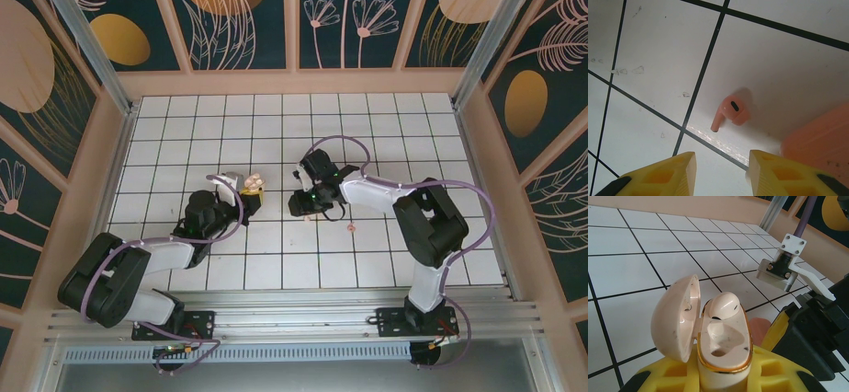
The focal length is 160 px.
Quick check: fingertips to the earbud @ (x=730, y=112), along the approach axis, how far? 2.4 cm
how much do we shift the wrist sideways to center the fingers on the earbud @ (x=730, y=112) right: 0.6 cm
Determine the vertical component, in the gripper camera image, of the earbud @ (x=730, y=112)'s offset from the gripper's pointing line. up: 1.7 cm
